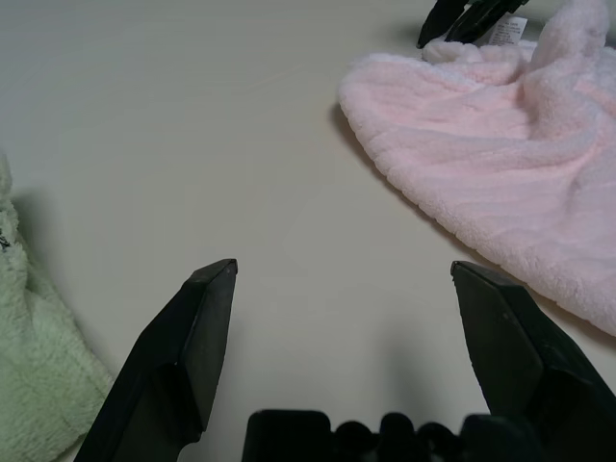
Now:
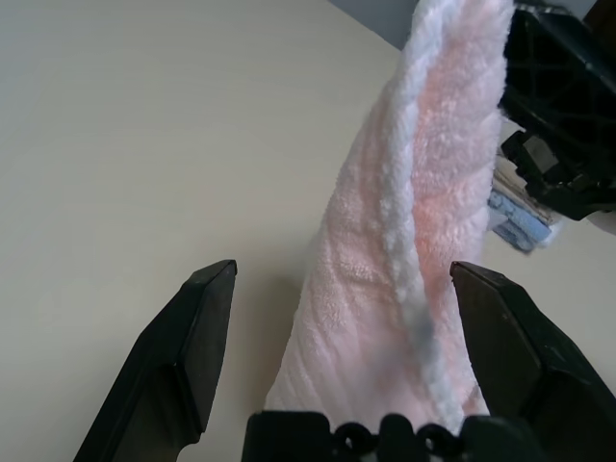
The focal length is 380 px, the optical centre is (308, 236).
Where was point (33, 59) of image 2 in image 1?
out of view
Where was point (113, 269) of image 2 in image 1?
[122, 117]
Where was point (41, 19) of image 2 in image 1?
out of view
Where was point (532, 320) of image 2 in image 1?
on the gripper
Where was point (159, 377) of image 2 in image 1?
on the gripper
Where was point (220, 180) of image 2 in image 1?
[185, 46]
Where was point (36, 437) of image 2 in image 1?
[114, 210]
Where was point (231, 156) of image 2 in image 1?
[187, 31]
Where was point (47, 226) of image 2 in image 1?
[53, 113]
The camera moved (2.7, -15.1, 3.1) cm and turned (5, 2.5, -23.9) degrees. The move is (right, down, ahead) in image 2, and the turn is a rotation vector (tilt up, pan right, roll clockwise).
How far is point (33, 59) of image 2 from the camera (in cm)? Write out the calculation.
In image 1: out of view, so can't triangulate
Depth: about 43.5 cm
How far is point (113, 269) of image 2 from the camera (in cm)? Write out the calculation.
In image 1: (122, 117)
Lens distortion: small
Without the rotation = (122, 117) rotated by (-5, -2.5, 23.9) degrees = (165, 83)
Shift in y = 83 - 269 = -186 px
Pixels from centre = 83 - 236 = -153 px
Depth = (focal length * move down - pixels from centre * move ahead) / shift = (380 * (-15.1) - (-153) * 3.1) / (-186) = (-5738 - (-474.3)) / (-186) = -5263.7 / (-186) = 28.3 cm
